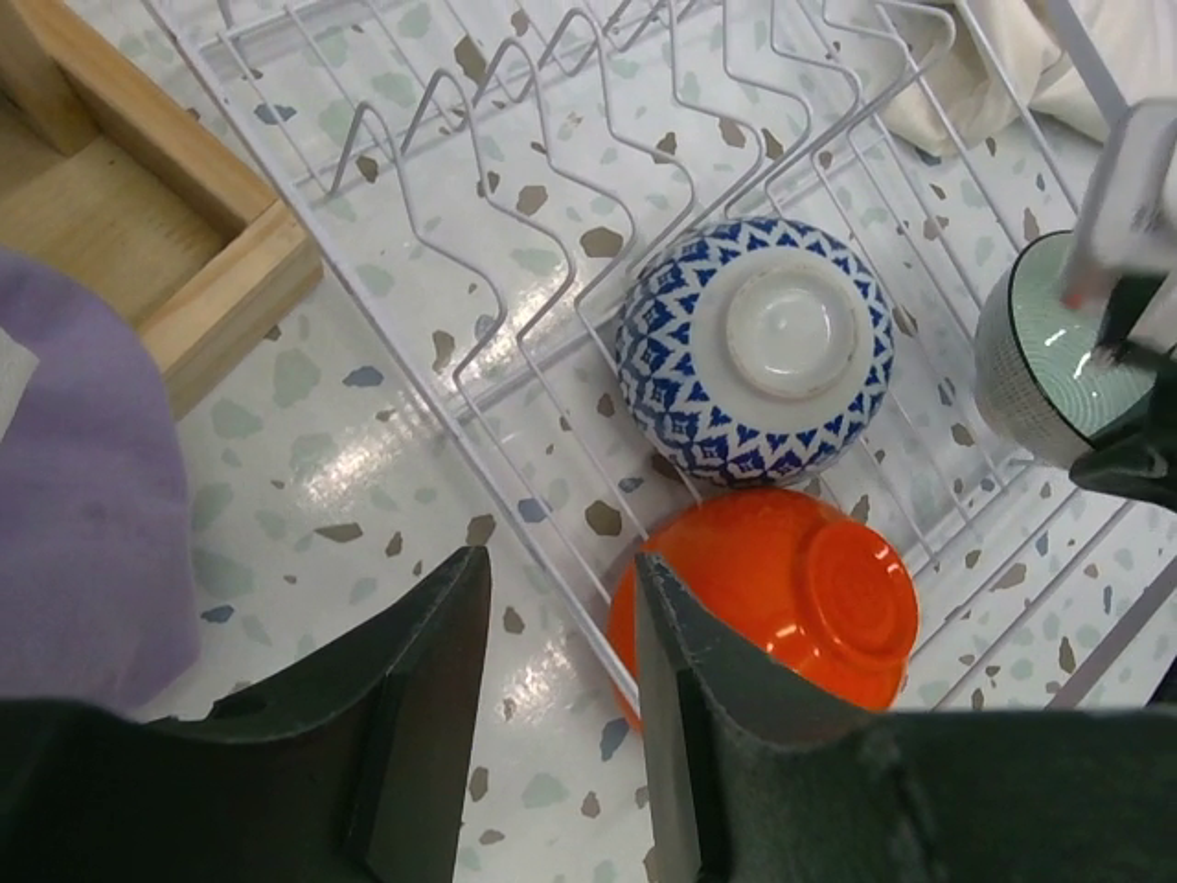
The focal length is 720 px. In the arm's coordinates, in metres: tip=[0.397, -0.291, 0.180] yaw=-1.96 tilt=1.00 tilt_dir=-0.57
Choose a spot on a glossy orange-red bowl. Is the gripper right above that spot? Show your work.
Glossy orange-red bowl: at (791, 571)
Going straight down, the gripper lands at: (471, 553)
Error right in the picture ≈ 0.096 m
Error up in the picture ≈ -0.005 m
Picture right, in the arm's axes = (cos(yaw), sin(yaw)) = (cos(-1.96), sin(-1.96)) = (-0.379, -0.925)
Picture up, in the arm's axes = (-sin(yaw), cos(yaw)) = (0.925, -0.379)
Move = error right × picture right + error up × picture up = 0.096 × (-0.379, -0.925) + (-0.005) × (0.925, -0.379) = (-0.041, -0.087) m
Target = tip + move = (0.397, -0.291) + (-0.041, -0.087) = (0.356, -0.378) m
Distance to move = √((-0.041)² + (-0.087)²) = 0.096 m
Lined up (within 0.02 m)? 0.096 ≥ 0.02, so no
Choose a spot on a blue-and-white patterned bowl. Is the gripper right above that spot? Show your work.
Blue-and-white patterned bowl: at (754, 335)
Going straight down, the gripper lands at: (471, 553)
Error right in the picture ≈ 0.088 m
Error up in the picture ≈ 0.078 m
Picture right, in the arm's axes = (cos(yaw), sin(yaw)) = (cos(-1.96), sin(-1.96)) = (-0.379, -0.925)
Picture up, in the arm's axes = (-sin(yaw), cos(yaw)) = (0.925, -0.379)
Move = error right × picture right + error up × picture up = 0.088 × (-0.379, -0.925) + 0.078 × (0.925, -0.379) = (0.039, -0.111) m
Target = tip + move = (0.397, -0.291) + (0.039, -0.111) = (0.436, -0.402) m
Distance to move = √(0.039² + (-0.111)²) = 0.118 m
Lined up (within 0.02 m)? 0.118 ≥ 0.02, so no
